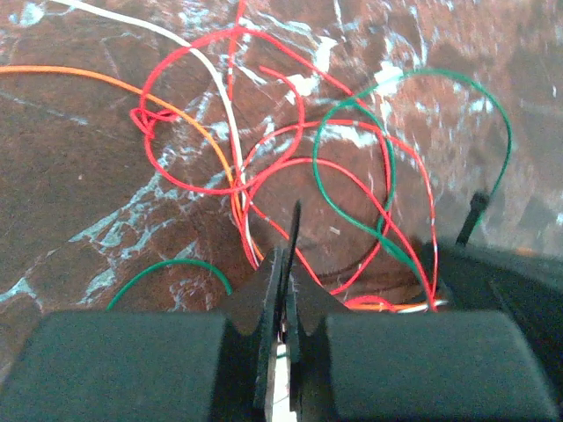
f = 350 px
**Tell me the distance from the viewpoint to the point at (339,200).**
about 17.4 cm

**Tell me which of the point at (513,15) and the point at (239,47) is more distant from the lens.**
the point at (513,15)

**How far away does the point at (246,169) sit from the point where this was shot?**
about 16.1 cm

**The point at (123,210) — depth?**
about 14.5 cm

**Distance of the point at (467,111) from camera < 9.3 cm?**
no

